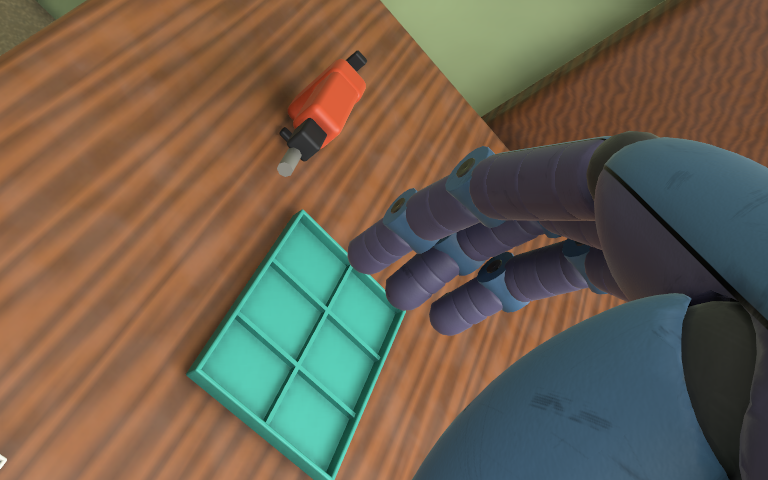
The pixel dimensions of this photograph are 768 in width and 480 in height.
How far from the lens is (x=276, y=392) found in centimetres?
69.9

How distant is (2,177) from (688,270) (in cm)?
62.7

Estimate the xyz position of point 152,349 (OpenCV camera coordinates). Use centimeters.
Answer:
(-20.8, 9.9, 63.4)

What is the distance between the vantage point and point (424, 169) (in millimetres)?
1027

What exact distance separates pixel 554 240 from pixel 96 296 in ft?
2.65

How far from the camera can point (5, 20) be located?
1533mm

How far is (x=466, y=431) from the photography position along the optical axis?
0.09 m

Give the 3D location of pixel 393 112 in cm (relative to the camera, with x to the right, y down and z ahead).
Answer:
(1.4, -18.6, 102.7)

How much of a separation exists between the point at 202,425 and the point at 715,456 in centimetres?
61.3

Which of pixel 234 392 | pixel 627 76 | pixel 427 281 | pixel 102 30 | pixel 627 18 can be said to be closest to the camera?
pixel 427 281

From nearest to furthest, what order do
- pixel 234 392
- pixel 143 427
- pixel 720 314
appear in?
pixel 720 314 < pixel 143 427 < pixel 234 392

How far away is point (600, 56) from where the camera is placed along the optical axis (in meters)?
1.11

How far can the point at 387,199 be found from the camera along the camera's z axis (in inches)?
37.10

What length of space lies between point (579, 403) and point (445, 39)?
4.318ft

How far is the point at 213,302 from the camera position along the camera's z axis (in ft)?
2.28

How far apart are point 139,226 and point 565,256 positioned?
21.74 inches

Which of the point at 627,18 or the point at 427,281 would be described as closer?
the point at 427,281

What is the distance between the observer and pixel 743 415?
77 mm

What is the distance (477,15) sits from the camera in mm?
1283

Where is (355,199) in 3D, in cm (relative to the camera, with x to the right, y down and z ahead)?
(-3.6, -5.2, 89.8)

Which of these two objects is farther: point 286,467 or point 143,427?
point 286,467

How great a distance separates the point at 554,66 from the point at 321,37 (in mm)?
515

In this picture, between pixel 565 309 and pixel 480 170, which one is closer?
pixel 480 170
